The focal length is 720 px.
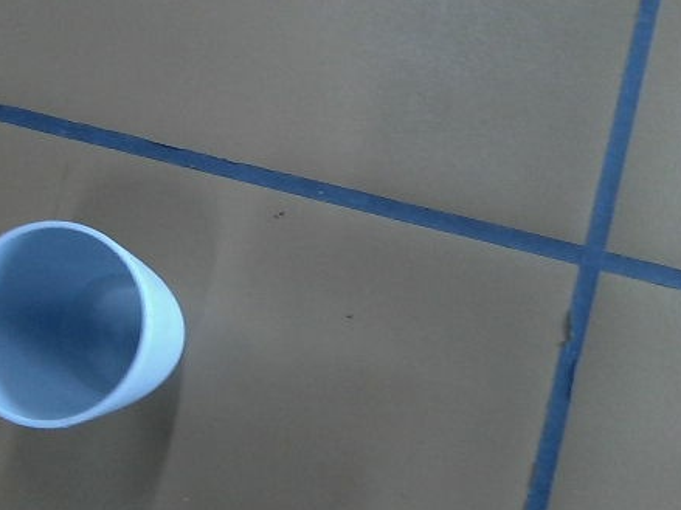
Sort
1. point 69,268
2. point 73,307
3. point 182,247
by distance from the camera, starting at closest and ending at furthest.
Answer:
point 69,268 → point 73,307 → point 182,247

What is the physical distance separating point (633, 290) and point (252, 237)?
0.193m

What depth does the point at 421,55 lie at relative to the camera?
1.274 ft

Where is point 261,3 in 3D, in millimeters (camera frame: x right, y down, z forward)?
(-44, -139, 396)

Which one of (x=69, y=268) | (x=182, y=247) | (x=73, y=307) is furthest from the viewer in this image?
(x=182, y=247)

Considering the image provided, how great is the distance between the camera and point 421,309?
0.367m

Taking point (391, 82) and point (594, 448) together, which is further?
point (391, 82)

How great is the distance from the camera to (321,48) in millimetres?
391

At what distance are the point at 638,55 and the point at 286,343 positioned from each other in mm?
236

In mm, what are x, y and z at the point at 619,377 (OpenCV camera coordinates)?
(136, 60, 359)

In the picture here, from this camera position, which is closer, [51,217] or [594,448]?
[594,448]

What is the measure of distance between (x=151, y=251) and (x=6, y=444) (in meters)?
0.124

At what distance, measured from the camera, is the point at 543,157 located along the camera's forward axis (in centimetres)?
37.7

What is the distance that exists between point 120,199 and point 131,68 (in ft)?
0.243

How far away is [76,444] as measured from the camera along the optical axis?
360mm

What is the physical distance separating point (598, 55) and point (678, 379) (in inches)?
6.67

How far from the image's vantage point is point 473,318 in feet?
1.198

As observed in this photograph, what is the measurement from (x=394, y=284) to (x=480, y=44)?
0.448 feet

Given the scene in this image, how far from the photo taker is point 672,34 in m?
0.386

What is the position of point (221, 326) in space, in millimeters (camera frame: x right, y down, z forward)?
(-62, 37, 368)

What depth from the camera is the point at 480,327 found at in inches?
14.35

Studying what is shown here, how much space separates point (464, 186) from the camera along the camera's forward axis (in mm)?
376
